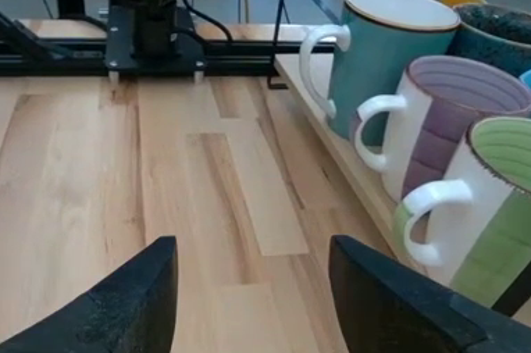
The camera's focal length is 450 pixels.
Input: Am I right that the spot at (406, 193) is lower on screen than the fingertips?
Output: no
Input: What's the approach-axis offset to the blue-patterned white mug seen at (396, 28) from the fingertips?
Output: 271 mm
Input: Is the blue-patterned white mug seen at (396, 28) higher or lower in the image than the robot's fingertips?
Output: higher
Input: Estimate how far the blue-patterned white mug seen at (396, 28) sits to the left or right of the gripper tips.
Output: right by 129 mm
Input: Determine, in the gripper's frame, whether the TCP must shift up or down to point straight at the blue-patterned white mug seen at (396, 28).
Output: up
